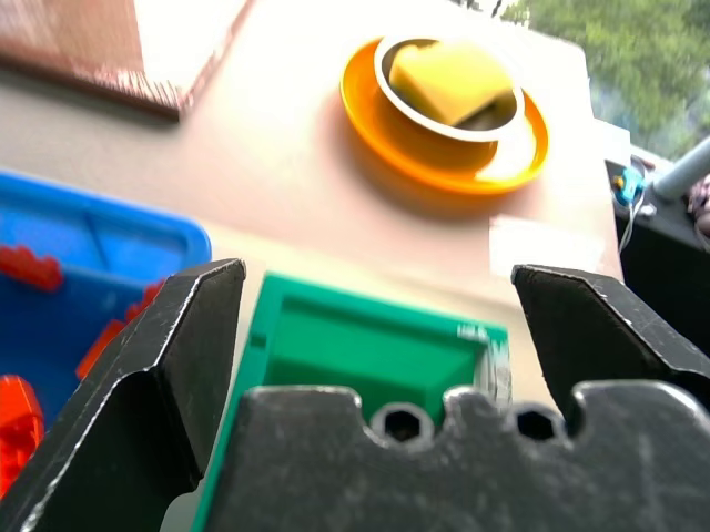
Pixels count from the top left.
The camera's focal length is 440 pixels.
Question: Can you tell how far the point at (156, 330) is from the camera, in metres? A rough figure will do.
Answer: 0.06 m.

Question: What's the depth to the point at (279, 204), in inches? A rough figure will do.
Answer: 13 in.

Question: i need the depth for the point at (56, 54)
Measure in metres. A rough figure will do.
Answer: 0.33 m.

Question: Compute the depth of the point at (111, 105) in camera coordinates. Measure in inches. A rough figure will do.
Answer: 13 in.

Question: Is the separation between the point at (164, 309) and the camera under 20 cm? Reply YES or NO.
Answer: YES.

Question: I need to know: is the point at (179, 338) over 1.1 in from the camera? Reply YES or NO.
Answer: YES.

